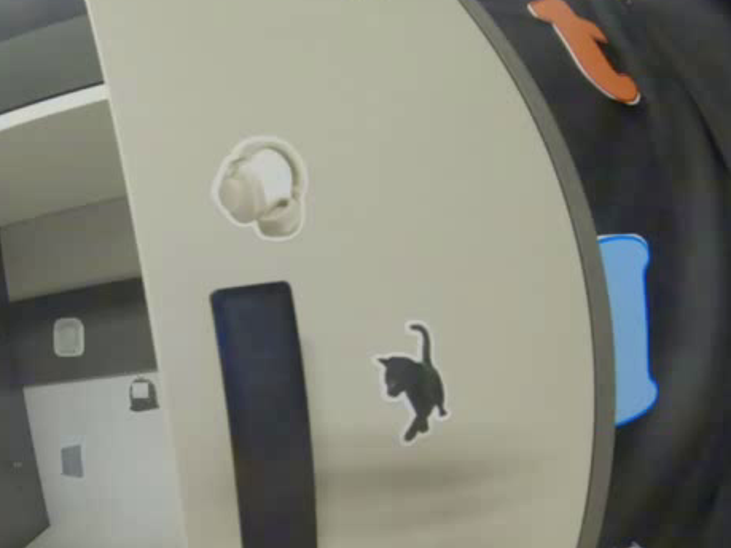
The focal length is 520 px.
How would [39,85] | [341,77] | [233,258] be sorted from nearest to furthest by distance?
1. [233,258]
2. [341,77]
3. [39,85]

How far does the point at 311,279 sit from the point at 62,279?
45.4 centimetres

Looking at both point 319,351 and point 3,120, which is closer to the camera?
point 319,351

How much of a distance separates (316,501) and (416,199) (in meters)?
0.194

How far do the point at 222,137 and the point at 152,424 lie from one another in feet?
1.536

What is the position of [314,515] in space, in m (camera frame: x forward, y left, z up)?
(0.234, 0.017, -0.136)

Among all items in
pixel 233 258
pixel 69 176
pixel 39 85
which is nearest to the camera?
pixel 233 258

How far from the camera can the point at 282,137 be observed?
275mm

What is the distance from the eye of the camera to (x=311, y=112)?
282 millimetres

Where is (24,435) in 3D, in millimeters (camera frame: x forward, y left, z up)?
(505, 426, -232)

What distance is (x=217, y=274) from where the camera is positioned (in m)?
0.250

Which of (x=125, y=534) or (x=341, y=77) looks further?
(x=125, y=534)

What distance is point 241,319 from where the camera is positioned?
0.240m

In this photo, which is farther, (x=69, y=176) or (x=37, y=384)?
(x=37, y=384)

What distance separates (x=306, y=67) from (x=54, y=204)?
405 mm

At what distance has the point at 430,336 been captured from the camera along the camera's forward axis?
0.916 ft

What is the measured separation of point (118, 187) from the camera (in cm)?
52.1

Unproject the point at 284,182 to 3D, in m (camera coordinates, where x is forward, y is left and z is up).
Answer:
(0.270, 0.040, 0.055)

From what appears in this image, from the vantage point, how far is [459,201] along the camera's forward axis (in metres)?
0.297

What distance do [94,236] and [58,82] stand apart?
240mm

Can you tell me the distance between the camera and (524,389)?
29.0cm

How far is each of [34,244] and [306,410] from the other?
51.4 centimetres

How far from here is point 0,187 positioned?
1.345ft
